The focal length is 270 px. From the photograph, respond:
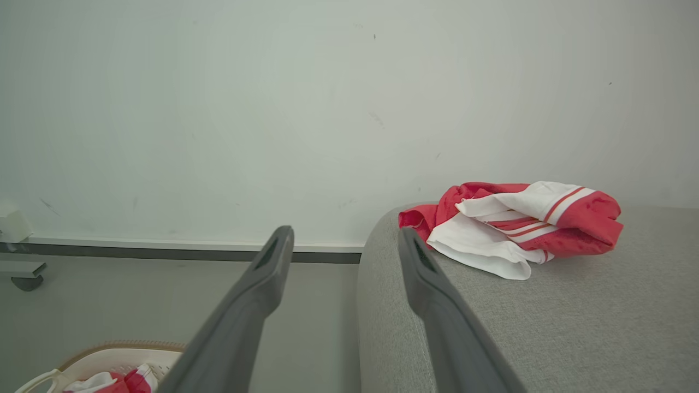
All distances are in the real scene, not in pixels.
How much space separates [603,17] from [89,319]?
1341 millimetres

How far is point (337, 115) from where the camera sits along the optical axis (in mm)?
618

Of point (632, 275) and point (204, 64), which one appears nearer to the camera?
point (632, 275)

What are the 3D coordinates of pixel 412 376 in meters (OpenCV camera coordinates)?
(0.060, 0.148, 0.244)

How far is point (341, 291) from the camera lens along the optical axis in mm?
744

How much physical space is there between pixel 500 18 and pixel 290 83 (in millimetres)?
452

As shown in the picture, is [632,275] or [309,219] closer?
[632,275]

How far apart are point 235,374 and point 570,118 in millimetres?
839

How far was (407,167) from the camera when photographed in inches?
27.01

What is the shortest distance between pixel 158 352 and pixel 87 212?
57.6cm

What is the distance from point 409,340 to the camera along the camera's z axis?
270 millimetres

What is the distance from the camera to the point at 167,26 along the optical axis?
0.52m

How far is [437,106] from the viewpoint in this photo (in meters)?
0.61

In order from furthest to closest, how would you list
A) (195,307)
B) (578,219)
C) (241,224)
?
(241,224) → (195,307) → (578,219)

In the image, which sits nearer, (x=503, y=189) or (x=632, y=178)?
(x=503, y=189)

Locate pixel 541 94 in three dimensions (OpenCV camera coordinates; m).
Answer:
(0.444, -0.279, 0.595)

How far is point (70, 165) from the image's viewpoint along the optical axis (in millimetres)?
661

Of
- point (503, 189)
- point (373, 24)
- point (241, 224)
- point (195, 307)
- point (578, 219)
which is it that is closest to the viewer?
point (578, 219)

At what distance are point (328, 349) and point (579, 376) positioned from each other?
1.595 feet

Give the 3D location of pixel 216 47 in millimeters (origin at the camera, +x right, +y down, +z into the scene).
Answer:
(-273, -351, 543)

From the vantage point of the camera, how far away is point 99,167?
666mm

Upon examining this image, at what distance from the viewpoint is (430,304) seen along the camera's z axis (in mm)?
77

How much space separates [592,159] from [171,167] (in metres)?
1.09
